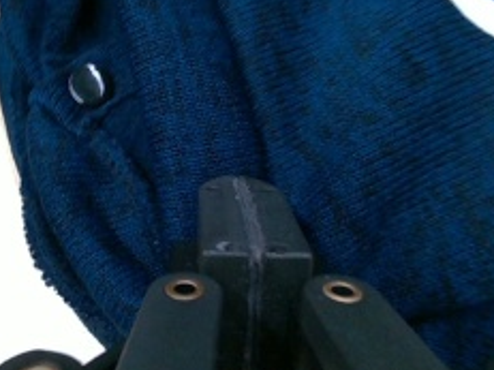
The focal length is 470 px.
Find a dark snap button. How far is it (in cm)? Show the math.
Location: (88, 88)
Endpoints: (71, 94), (103, 78)
Size in the image = √((103 - 71)² + (94 - 78)²) = 36 px
Actual size ≈ 1.3 cm
Depth = focal length × actual size / size in the image = 470 × 1.3 / 36 = 17.0 cm
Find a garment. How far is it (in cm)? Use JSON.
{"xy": [388, 67], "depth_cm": 14.6}
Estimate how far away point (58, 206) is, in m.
0.147
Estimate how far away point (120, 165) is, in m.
0.152
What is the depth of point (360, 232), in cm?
12.1
